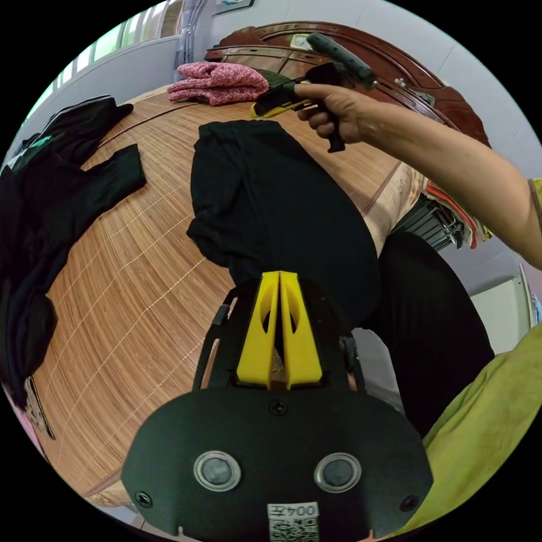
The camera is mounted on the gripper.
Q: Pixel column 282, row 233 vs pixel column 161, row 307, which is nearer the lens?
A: From the camera's viewpoint, the closer of pixel column 282, row 233 and pixel column 161, row 307 is pixel column 161, row 307.
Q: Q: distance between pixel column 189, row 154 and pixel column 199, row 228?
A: The real-world distance between pixel column 189, row 154 and pixel column 199, row 228 is approximately 25.3 centimeters.
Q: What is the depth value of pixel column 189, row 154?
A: From the viewpoint of this photo, pixel column 189, row 154 is 30.8 centimeters away.
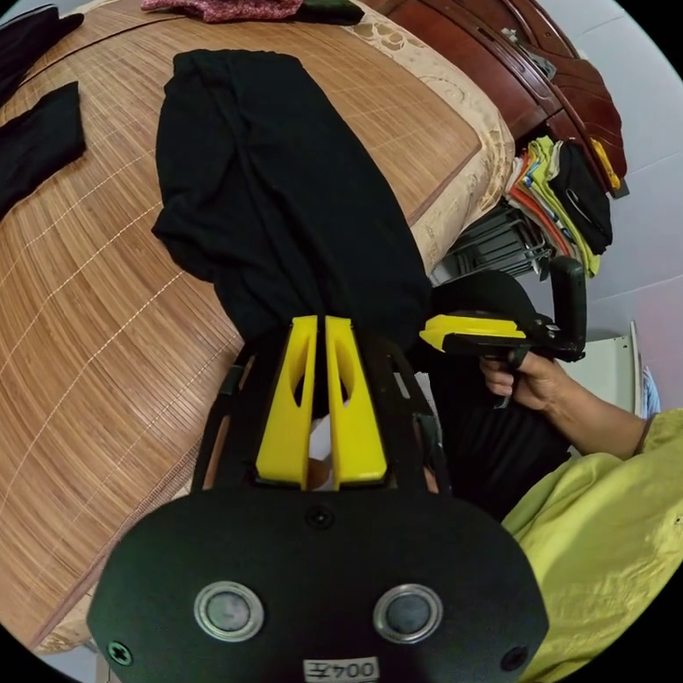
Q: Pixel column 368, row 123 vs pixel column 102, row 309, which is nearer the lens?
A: From the camera's viewpoint, the closer of pixel column 368, row 123 and pixel column 102, row 309 is pixel column 102, row 309.
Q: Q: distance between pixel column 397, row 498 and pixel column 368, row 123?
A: The real-world distance between pixel column 397, row 498 and pixel column 368, row 123 is approximately 50.6 centimeters.
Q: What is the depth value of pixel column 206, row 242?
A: From the viewpoint of this photo, pixel column 206, row 242 is 17.5 centimeters away.
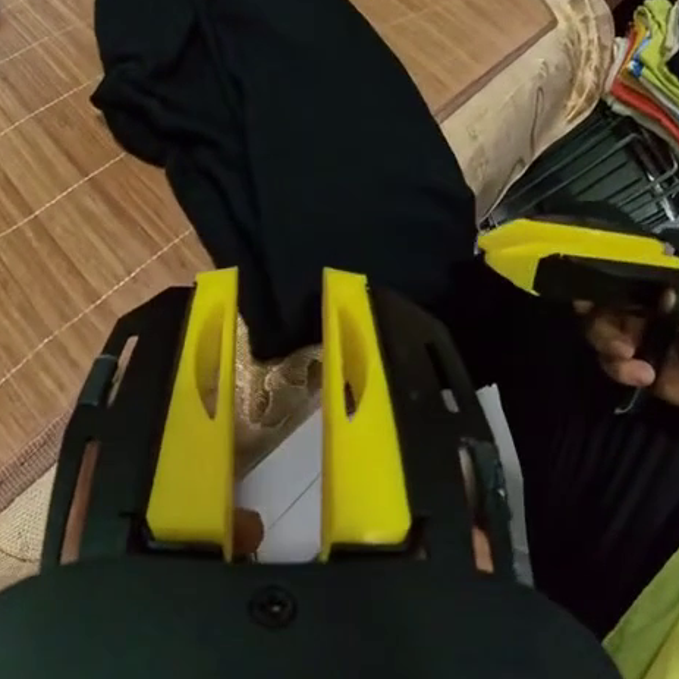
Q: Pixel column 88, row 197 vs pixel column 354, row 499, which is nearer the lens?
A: From the camera's viewpoint, the closer of pixel column 88, row 197 and pixel column 354, row 499 is pixel column 354, row 499.
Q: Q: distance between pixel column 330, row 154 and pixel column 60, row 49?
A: The real-world distance between pixel column 330, row 154 and pixel column 60, row 49 is approximately 25.1 centimeters.
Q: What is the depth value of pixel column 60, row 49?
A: From the viewpoint of this photo, pixel column 60, row 49 is 23.5 centimeters away.
